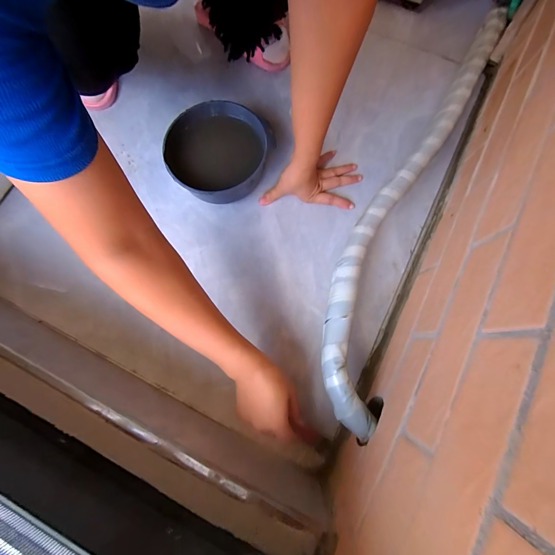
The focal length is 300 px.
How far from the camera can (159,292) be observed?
0.303m

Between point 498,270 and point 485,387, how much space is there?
10.4 centimetres

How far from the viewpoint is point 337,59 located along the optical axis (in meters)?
0.298

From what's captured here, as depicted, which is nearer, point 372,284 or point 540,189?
point 540,189

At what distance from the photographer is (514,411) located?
0.559ft

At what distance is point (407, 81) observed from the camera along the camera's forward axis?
0.570m

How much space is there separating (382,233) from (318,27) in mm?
306

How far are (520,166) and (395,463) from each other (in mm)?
314

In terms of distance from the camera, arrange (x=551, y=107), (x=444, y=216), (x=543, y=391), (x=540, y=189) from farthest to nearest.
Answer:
(x=444, y=216)
(x=551, y=107)
(x=540, y=189)
(x=543, y=391)

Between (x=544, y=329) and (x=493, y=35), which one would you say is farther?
(x=493, y=35)

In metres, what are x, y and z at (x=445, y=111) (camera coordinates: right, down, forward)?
(0.269, -0.266, 0.477)

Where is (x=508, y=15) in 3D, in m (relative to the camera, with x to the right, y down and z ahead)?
(0.407, -0.462, 0.524)

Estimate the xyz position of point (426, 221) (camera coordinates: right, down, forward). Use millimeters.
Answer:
(254, -96, 506)

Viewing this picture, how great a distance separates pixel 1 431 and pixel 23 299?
0.269m

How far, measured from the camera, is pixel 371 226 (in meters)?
0.429

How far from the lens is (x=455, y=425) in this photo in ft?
0.708

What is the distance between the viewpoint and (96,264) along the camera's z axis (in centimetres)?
27.6

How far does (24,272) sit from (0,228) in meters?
0.094

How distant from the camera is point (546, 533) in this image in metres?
0.127

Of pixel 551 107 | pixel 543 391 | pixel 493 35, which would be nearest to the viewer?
pixel 543 391

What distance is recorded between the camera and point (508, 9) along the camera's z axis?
0.522 meters

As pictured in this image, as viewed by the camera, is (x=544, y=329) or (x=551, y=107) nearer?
(x=544, y=329)

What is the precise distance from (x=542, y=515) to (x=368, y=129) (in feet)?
1.853
